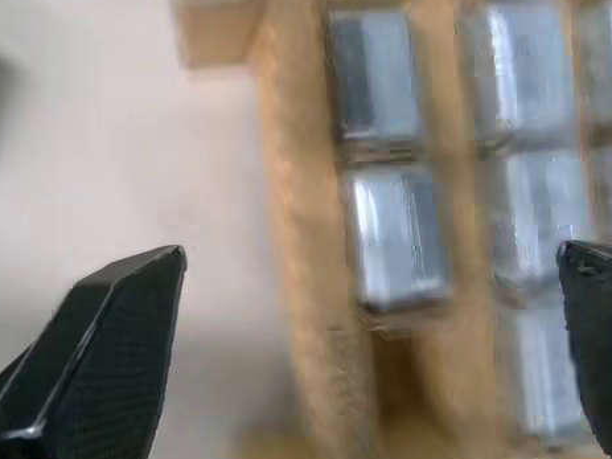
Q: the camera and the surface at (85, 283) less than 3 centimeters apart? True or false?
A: false
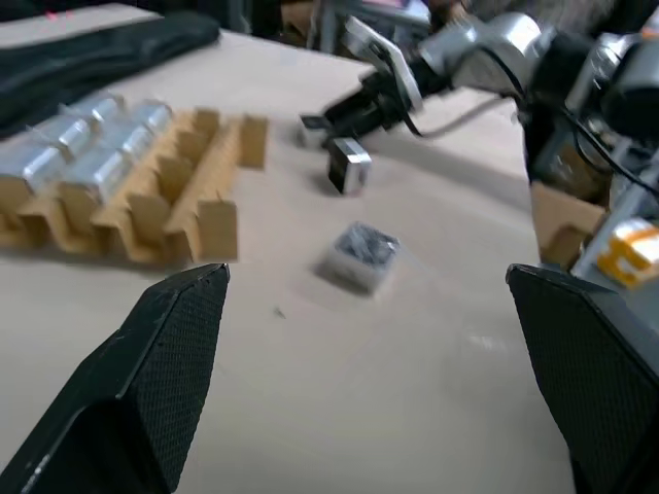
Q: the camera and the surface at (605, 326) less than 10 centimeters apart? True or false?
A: true
